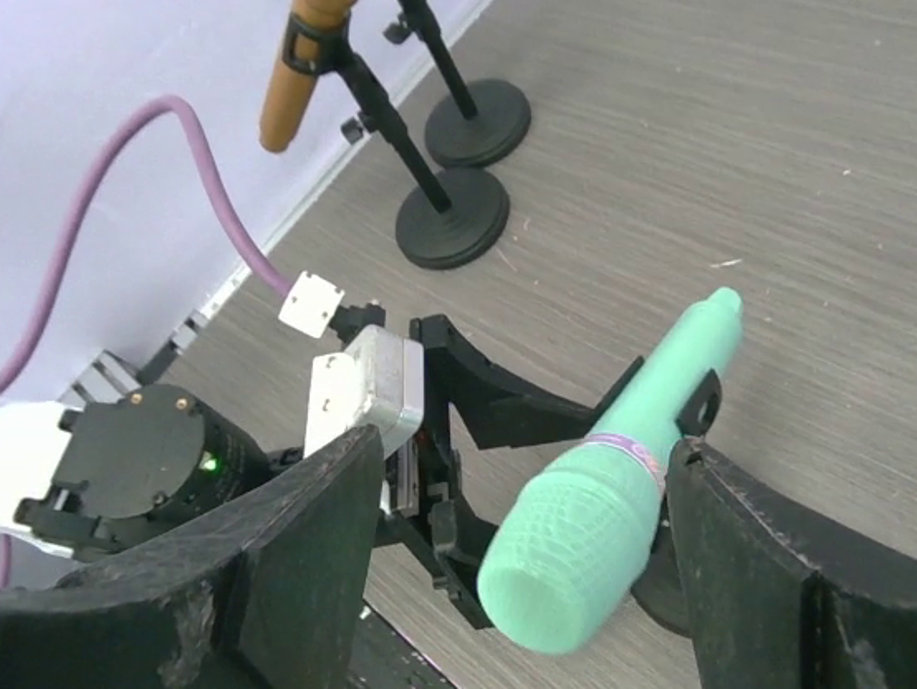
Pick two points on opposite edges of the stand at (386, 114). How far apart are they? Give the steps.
Real span ≈ 22.0 cm
Edges: (334, 30), (476, 257)
Span in the image = √((476 - 334)² + (257 - 30)²) = 268 px
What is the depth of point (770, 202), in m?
0.579
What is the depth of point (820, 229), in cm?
55.5
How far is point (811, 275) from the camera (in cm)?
53.9
